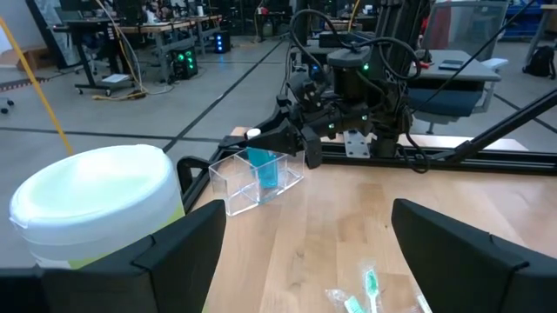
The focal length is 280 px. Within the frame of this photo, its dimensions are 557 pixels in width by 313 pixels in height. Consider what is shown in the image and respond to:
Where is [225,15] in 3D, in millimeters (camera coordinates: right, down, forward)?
(-1098, -2882, 5593)

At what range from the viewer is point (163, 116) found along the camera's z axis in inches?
122.95

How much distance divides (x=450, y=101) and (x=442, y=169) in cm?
145.6

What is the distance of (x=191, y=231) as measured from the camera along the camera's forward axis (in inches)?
3.03

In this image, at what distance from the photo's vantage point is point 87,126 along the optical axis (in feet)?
9.534

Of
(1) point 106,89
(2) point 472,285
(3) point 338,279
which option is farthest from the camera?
(1) point 106,89

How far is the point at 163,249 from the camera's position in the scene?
66 mm

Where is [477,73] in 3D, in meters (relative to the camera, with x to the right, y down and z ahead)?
(0.728, -0.319, 1.033)

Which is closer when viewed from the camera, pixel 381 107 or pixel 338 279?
pixel 338 279

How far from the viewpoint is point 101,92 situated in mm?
3885

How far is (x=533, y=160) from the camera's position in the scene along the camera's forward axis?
589mm

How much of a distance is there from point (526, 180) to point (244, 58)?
530.4cm

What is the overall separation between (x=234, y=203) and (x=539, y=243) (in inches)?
18.74

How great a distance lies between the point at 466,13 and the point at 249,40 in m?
4.736

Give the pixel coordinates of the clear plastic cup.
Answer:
(253, 177)

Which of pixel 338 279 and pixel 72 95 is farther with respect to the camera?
pixel 72 95

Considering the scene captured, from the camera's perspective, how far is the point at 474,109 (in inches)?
75.55

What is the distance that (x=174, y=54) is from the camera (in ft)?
14.090
